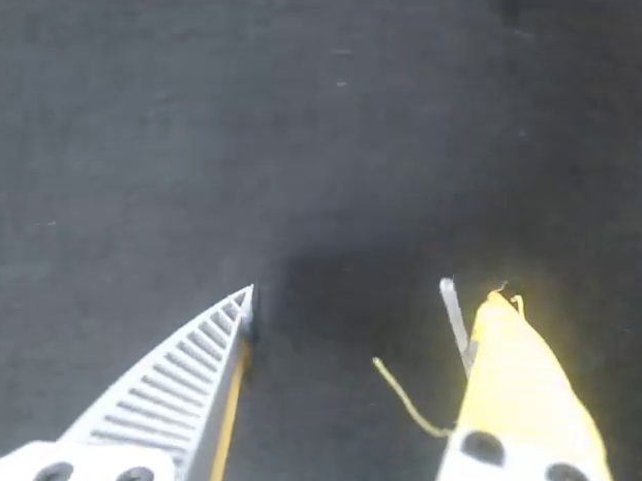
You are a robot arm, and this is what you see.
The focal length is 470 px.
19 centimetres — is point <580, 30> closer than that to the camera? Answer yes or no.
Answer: yes
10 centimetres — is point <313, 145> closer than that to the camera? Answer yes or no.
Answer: no
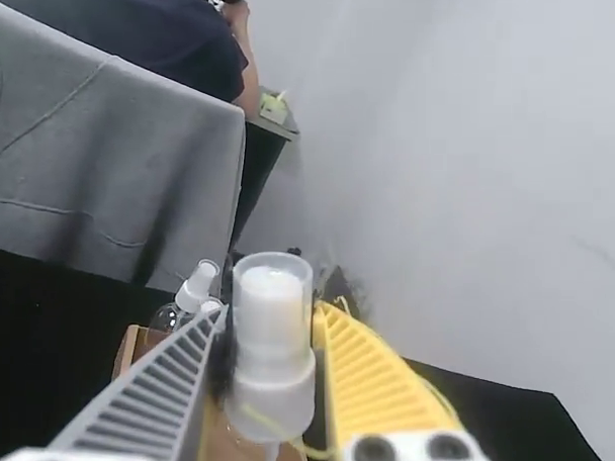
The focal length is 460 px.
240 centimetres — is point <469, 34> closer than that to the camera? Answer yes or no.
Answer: yes
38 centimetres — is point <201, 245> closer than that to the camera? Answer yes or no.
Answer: no
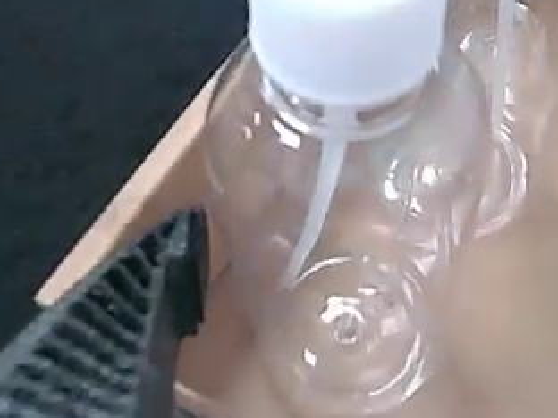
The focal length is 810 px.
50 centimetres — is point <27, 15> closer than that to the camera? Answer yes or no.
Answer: yes
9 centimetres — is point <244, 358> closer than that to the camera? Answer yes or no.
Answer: no
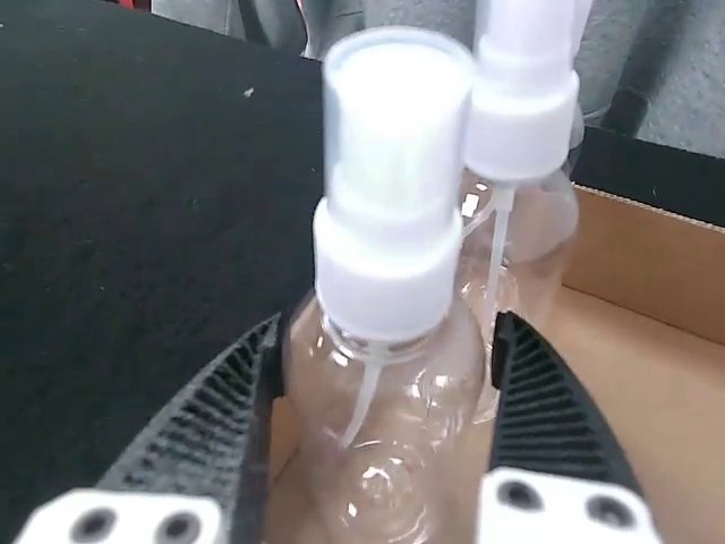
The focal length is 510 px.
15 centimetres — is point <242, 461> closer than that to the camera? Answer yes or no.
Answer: yes
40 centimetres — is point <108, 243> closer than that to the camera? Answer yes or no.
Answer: yes
